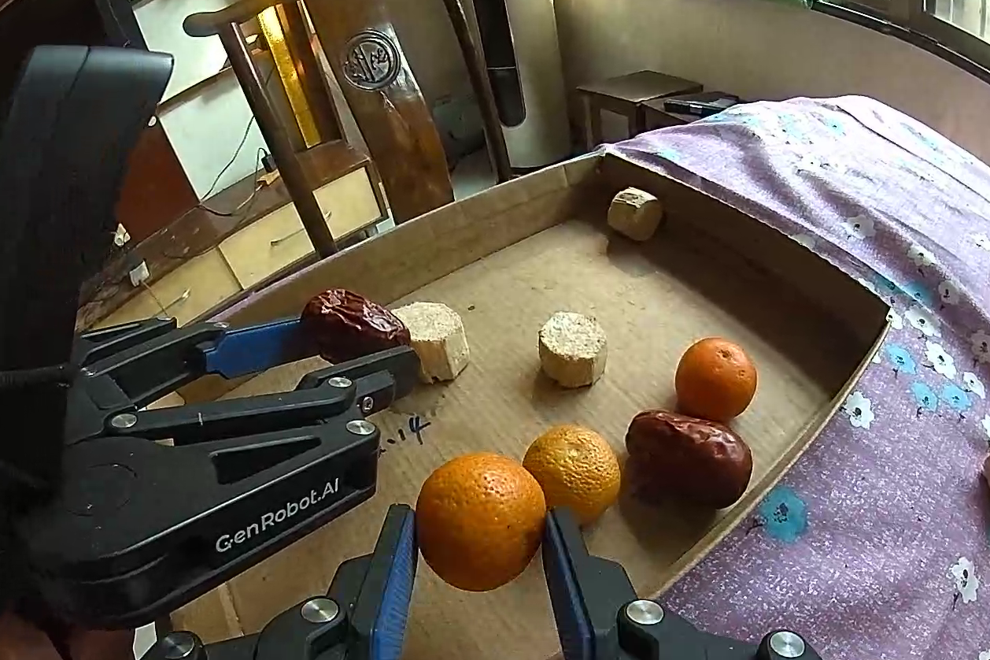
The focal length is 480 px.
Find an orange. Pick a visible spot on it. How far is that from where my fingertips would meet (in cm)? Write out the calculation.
Where the fingertips would meet: pixel (479, 526), depth ≈ 12.9 cm
Orange: pixel (480, 505), depth ≈ 11.0 cm
Ahead = object depth − fingertip depth = 11.0 − 12.9 = -1.9 cm
Right of the fingertips ≈ 0.0 cm
Down from the fingertips ≈ -1.1 cm
Distance = √(ahead² + right² + down²) = √((-1.9)² + 0.0² + (-1.1)²) = 2.2 cm
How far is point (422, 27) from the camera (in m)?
1.480
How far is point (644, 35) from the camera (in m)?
1.289
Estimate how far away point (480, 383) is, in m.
0.213
